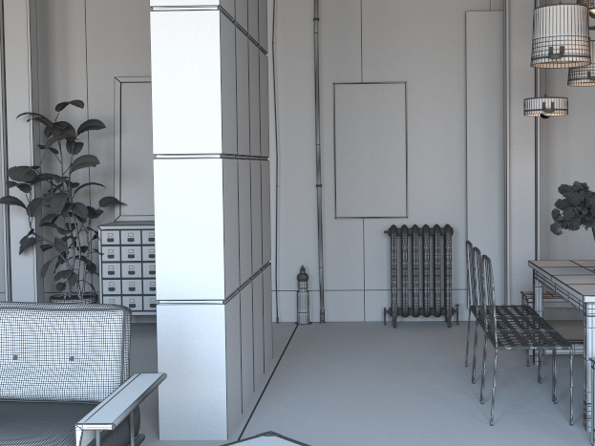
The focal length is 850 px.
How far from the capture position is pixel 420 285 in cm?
831

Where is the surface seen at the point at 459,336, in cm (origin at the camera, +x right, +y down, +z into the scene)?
(146, 102, 754)

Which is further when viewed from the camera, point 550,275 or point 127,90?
point 127,90

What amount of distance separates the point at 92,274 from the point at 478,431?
491cm

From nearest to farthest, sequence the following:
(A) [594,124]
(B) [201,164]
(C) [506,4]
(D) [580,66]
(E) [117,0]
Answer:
(B) [201,164], (D) [580,66], (C) [506,4], (A) [594,124], (E) [117,0]

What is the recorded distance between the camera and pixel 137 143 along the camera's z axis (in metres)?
8.41

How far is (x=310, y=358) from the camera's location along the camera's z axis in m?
6.84

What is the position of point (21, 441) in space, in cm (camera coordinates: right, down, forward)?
(-106, 84, 338)

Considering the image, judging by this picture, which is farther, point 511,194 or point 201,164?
point 511,194

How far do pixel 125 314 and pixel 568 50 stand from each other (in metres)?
3.45

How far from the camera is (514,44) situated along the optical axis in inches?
294

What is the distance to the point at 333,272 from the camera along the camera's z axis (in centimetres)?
838

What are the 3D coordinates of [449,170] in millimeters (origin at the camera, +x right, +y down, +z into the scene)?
(1488, -515, 8209)

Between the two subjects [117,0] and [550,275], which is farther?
[117,0]

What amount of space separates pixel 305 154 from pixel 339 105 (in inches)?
23.0

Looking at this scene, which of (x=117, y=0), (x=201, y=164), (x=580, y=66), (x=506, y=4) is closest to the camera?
(x=201, y=164)

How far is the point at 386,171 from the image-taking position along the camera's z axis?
27.1 ft

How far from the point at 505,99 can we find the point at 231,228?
3.51 m

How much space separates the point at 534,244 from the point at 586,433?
3014 millimetres

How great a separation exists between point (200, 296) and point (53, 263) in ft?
14.0

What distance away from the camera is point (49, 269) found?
28.4ft

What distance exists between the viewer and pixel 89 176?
8556mm

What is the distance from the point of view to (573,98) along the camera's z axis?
7881 mm
